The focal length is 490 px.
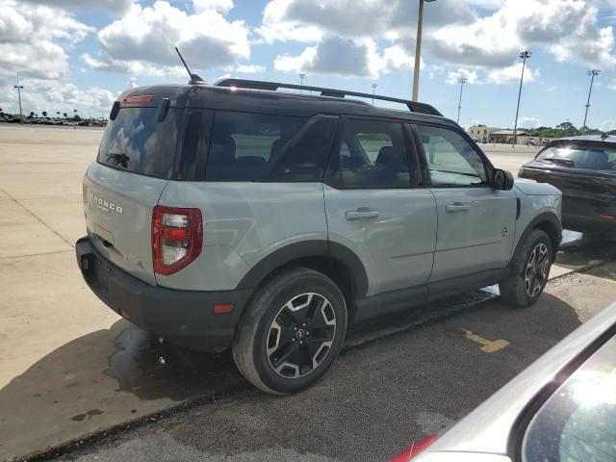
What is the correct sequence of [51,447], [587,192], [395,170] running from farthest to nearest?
1. [587,192]
2. [395,170]
3. [51,447]

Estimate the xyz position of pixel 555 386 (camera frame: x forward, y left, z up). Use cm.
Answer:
(133, -67, -42)

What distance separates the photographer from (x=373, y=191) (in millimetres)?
3320

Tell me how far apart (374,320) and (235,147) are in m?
2.26

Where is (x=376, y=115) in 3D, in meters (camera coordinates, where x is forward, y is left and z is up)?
(3.46, -0.48, 0.81)

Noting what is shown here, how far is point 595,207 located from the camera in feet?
21.8

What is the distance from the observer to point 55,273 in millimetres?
5059

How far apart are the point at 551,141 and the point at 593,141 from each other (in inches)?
28.8

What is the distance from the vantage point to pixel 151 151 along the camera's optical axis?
284cm

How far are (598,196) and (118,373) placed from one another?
6.25 m

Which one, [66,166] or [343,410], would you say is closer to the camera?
[343,410]

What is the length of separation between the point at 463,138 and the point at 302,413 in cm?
263

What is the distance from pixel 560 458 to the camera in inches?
43.9

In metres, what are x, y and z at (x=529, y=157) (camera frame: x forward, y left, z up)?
(38.16, -17.12, 5.68)

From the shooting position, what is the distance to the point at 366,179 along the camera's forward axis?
3.32m

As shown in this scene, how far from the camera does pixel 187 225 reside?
254cm

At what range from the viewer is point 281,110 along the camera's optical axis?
2.97 metres

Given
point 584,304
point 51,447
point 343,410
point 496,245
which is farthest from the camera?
point 584,304

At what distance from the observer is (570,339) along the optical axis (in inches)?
60.8

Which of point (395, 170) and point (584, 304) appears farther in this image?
point (584, 304)

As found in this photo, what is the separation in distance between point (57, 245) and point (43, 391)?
3485 mm

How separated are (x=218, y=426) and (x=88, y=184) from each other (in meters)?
1.87

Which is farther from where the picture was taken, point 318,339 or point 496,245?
point 496,245
